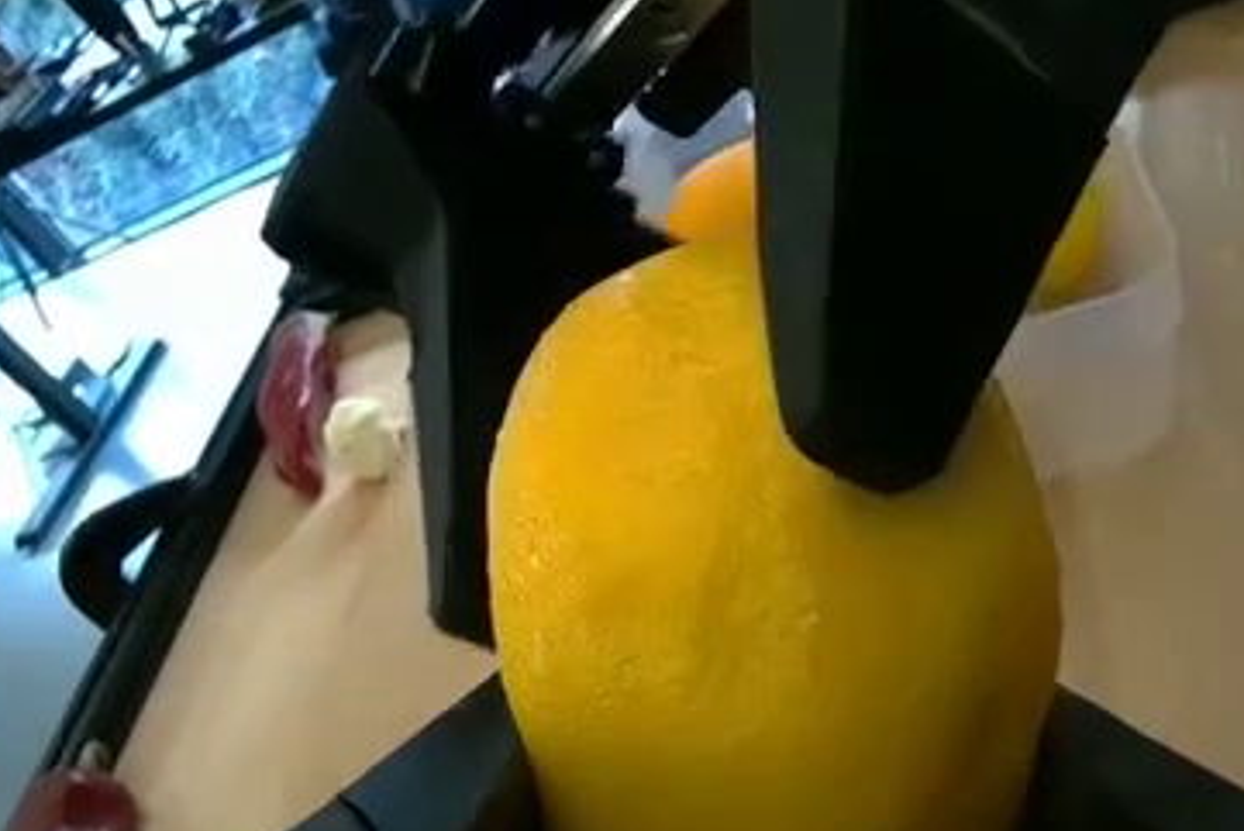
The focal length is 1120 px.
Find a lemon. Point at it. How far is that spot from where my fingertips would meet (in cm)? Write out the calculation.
Where the fingertips would meet: at (781, 709), depth ≈ 11.0 cm
Lemon: at (780, 629), depth ≈ 7.9 cm
Ahead = object depth − fingertip depth = 7.9 − 11.0 = -3.1 cm
Right of the fingertips ≈ -0.3 cm
Down from the fingertips ≈ -1.1 cm
Straight-line distance = √(ahead² + right² + down²) = √((-3.1)² + (-0.3)² + (-1.1)²) = 3.3 cm
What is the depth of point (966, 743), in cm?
8.2
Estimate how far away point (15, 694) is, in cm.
227.1
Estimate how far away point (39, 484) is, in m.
2.902
